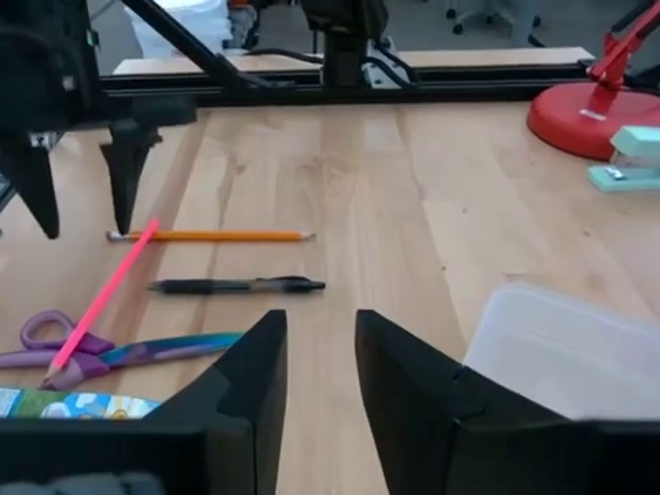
- After turning the image a quarter turn clockwise, would the black pen at (282, 283) sit above or below the pink pencil at (105, 294)?
- below
- Would the test x < width / 2 evaluate to true for the scissors at (96, 358)?
- yes
- Would denying that the black pen at (282, 283) is to the left of the pink pencil at (105, 294) be a mistake?
- no
- Swiping the scissors at (96, 358) away from the gripper: right or left, from the camera's view?
- left
